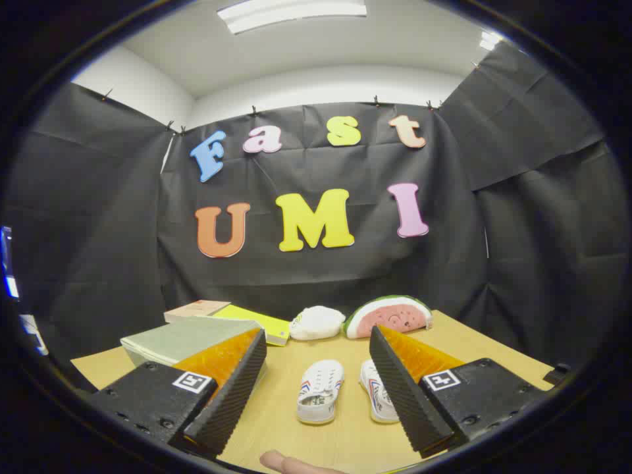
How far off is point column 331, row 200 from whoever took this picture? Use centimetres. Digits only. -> 97.8
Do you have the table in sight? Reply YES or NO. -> YES
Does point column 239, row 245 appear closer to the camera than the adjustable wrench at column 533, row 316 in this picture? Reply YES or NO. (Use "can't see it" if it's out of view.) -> can't see it
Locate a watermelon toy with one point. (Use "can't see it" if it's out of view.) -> column 390, row 316
